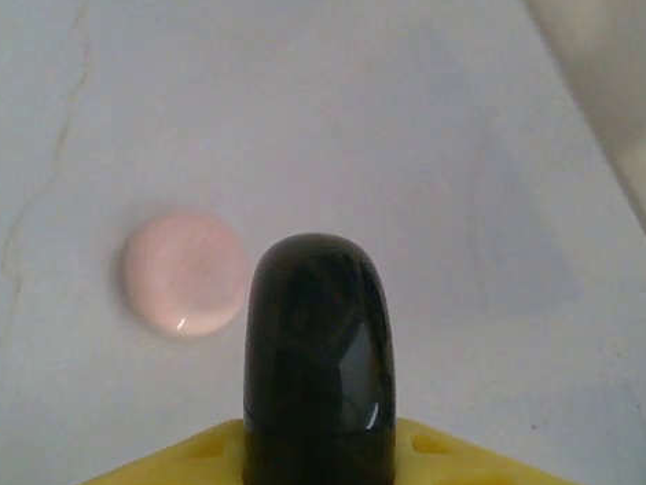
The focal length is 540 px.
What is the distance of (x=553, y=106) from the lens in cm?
52.3

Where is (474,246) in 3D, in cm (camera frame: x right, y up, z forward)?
(10.0, -0.3, 36.0)

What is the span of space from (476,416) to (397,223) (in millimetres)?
119

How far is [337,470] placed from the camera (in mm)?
63

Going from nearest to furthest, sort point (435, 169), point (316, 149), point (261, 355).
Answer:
point (261, 355) < point (316, 149) < point (435, 169)

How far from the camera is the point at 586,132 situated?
558 millimetres

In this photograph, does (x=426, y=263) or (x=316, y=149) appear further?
(x=426, y=263)

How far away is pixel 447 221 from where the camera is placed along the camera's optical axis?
0.35m

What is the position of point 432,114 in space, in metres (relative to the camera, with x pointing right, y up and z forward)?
(0.077, 0.090, 0.383)

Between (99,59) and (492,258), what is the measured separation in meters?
0.27

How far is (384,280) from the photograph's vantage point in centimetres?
29.4

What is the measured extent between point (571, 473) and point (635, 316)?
20.2 cm

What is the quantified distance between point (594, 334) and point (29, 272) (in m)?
0.40

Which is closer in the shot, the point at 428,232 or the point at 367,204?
the point at 367,204

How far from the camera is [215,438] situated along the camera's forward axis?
0.08m

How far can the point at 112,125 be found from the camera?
22.2 centimetres

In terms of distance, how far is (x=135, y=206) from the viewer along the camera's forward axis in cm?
21.6

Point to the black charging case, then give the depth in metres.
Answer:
(319, 400), 0.063 metres
